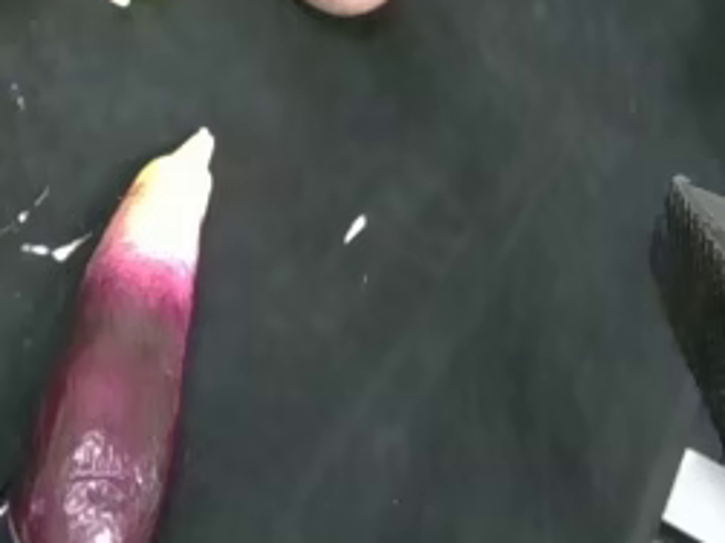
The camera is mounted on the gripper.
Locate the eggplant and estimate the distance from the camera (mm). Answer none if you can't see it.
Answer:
column 119, row 417, 253 millimeters
